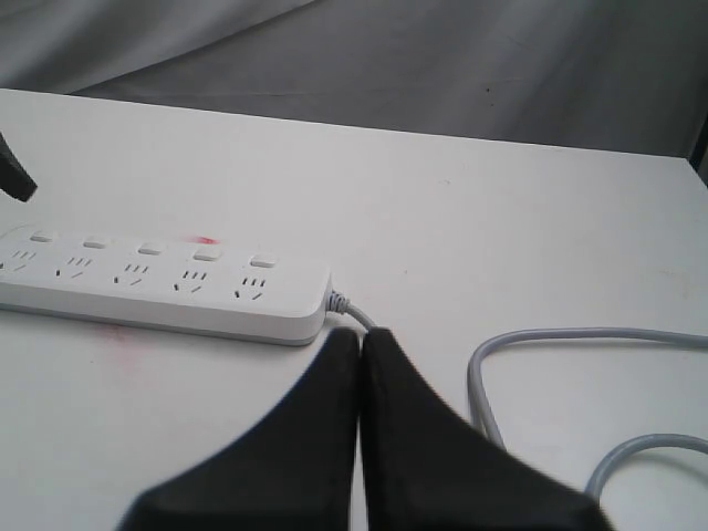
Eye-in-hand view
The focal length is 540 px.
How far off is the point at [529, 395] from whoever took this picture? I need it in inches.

13.5 in.

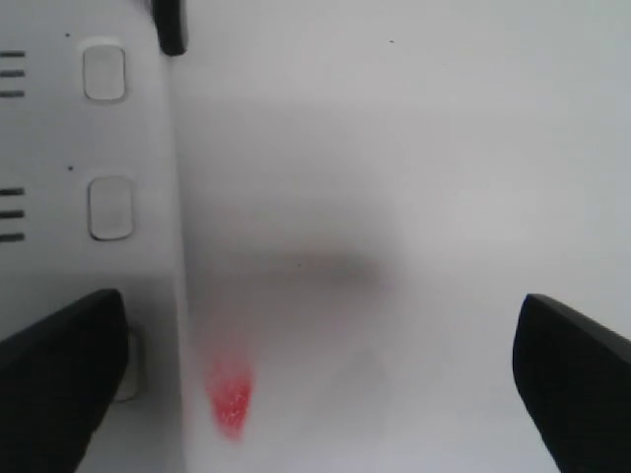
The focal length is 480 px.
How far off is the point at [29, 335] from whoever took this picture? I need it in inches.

3.6 in.

